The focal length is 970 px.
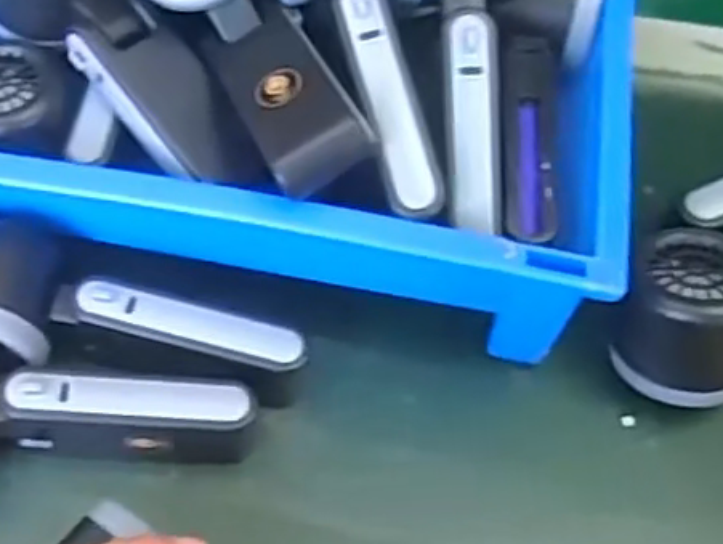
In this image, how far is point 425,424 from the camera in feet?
1.420

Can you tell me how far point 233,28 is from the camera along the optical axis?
0.413 meters

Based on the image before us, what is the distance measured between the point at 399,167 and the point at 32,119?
16.1 centimetres

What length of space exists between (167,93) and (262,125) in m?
0.057

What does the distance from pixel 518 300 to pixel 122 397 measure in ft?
0.538

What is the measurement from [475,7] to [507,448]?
0.187 metres

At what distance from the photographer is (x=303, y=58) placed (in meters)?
0.390

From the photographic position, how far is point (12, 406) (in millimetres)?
373

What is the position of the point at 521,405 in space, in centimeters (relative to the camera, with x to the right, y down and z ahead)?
(6.9, 5.7, 43.6)

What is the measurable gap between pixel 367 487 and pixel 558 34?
219 mm

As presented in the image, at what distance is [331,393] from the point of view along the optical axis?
43.8 centimetres

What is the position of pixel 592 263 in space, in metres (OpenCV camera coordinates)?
(0.086, -0.004, 0.375)

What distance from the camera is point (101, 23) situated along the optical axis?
404 mm

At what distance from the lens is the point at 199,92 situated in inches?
16.16

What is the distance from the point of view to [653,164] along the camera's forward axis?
50.3cm

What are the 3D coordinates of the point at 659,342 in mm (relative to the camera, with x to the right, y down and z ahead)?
(119, 28, 410)

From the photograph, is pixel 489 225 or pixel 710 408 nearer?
pixel 489 225

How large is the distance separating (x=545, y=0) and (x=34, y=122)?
237 mm

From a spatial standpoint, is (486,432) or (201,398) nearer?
(201,398)

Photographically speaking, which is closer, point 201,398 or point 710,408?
point 201,398

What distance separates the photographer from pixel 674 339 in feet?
1.336
